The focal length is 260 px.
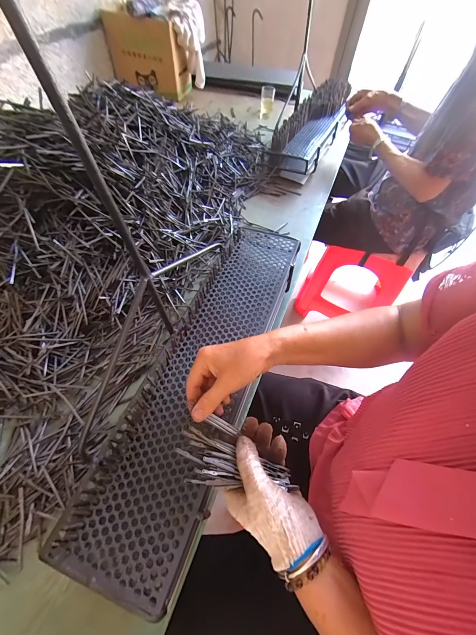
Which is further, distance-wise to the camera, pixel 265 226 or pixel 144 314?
pixel 265 226

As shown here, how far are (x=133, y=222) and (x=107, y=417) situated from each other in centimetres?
37.2

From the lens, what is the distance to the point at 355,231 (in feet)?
2.75

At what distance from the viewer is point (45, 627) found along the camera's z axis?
1.003 feet

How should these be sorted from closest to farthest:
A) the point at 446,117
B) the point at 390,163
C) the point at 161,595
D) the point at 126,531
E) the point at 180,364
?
the point at 161,595, the point at 126,531, the point at 180,364, the point at 446,117, the point at 390,163

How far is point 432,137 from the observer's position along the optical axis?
0.67 m

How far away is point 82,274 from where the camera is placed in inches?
20.01

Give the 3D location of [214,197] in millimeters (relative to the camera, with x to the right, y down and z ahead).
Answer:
(-66, -338, 737)

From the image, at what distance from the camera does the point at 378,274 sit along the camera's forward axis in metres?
0.98

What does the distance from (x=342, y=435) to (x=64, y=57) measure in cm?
155.3

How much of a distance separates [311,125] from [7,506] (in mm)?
1192

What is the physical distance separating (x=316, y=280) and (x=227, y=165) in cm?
58.8

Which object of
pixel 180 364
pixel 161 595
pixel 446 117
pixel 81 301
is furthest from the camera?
pixel 446 117

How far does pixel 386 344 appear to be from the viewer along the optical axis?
370 mm

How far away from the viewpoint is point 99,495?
0.31 meters

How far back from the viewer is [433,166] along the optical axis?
0.60 meters

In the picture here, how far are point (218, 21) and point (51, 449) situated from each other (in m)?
2.38

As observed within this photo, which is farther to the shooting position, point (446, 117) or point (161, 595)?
point (446, 117)

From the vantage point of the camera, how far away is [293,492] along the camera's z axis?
29.8 cm

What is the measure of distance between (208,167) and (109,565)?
84.7cm

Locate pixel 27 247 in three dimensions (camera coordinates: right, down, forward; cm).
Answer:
(-38.1, -12.7, 47.5)

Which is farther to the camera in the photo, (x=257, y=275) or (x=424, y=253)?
(x=424, y=253)

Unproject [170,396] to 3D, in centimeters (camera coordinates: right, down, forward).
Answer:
(-9.6, 11.2, 37.3)
